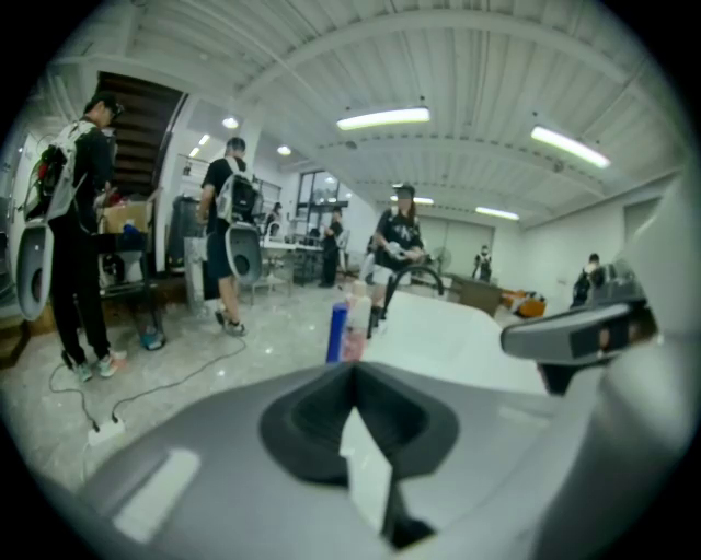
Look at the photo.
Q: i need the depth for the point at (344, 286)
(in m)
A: 3.569 meters.
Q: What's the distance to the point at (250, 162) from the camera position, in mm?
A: 1739 millimeters.
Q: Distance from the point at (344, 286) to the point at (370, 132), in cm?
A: 294.7 centimeters.
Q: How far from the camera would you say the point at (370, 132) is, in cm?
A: 217.2 centimeters.
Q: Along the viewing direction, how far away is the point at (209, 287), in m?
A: 1.395 meters.
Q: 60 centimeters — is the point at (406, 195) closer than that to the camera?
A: No.
